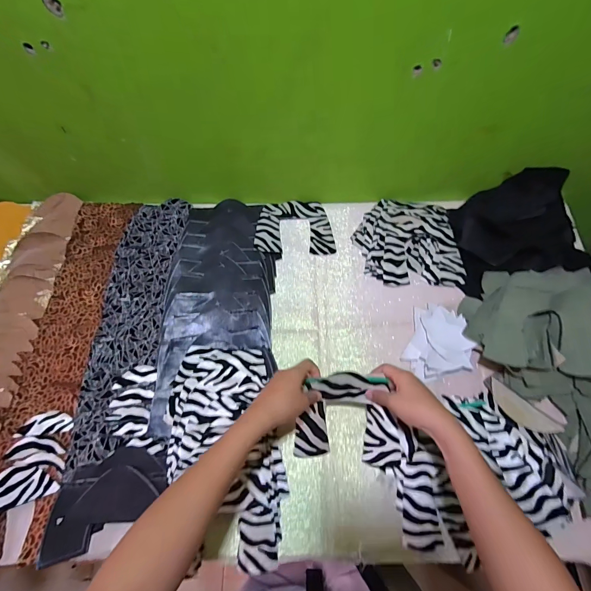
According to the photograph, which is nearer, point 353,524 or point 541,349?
point 353,524

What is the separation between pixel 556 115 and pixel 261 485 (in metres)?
0.724

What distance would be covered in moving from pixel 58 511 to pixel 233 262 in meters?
0.440

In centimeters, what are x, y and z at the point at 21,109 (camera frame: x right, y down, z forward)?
(-42.7, -29.0, 54.8)

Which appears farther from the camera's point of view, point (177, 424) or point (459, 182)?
point (459, 182)

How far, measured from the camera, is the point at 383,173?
0.683 meters

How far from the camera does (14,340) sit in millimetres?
576

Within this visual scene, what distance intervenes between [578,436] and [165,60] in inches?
31.56

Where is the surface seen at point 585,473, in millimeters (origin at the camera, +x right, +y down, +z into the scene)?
(411, 253, 467)

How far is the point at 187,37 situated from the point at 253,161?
0.205 m

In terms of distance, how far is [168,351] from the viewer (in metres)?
0.547

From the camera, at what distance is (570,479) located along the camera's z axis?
443 millimetres

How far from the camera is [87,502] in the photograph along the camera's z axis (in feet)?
1.537

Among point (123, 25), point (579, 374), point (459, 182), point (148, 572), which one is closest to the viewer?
point (148, 572)

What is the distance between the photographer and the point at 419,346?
0.562 m

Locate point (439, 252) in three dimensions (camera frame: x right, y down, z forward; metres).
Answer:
(0.268, -0.080, 0.628)

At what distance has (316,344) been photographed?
581 mm

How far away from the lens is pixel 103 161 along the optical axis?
0.634m

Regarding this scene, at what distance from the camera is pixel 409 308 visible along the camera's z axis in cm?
59.7

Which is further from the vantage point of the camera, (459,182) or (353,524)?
(459,182)

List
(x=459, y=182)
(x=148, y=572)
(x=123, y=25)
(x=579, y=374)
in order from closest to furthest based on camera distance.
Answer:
(x=148, y=572)
(x=123, y=25)
(x=579, y=374)
(x=459, y=182)

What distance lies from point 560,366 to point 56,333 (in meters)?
0.819

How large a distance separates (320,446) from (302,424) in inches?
1.82
